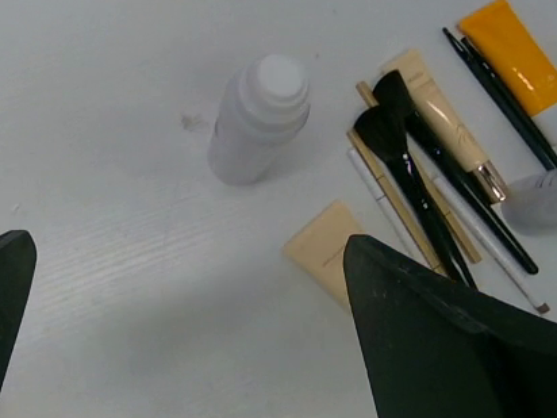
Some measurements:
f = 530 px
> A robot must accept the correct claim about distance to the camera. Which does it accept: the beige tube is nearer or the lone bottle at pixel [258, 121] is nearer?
The lone bottle is nearer
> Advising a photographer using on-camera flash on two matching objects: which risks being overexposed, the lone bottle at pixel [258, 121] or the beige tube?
The lone bottle
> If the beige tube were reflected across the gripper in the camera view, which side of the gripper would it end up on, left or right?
Left
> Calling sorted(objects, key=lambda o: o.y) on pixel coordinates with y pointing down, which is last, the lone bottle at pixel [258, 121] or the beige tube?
The beige tube
